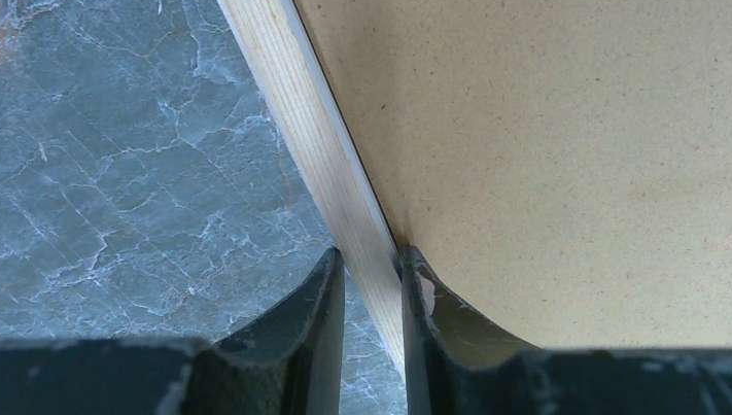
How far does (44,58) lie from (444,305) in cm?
14.3

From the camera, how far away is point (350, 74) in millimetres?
134

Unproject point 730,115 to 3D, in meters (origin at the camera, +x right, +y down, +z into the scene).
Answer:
(0.112, -0.028, 0.132)

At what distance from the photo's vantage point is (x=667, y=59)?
126 millimetres

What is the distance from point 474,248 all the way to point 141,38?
0.13 m

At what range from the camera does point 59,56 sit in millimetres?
140

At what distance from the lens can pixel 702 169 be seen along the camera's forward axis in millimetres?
141

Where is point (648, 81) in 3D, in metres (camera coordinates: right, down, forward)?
(0.085, -0.038, 0.130)

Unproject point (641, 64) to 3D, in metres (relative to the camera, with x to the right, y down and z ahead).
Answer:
(0.081, -0.042, 0.127)

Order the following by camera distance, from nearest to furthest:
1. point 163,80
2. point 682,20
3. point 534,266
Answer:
point 682,20
point 163,80
point 534,266

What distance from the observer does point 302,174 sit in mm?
141

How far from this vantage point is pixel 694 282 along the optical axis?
0.16 m

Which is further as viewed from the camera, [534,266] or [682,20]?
[534,266]

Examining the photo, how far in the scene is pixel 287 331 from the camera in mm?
82

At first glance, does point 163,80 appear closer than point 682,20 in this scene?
No

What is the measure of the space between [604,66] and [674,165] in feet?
0.14

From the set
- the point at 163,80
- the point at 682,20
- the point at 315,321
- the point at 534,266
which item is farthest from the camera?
the point at 534,266

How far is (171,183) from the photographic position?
15.9cm

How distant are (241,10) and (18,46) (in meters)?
0.08

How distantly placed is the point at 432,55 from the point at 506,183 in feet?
0.17

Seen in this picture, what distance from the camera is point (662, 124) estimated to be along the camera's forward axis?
5.33 inches

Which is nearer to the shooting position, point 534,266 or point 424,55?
point 424,55

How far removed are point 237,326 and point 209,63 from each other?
10.8 centimetres
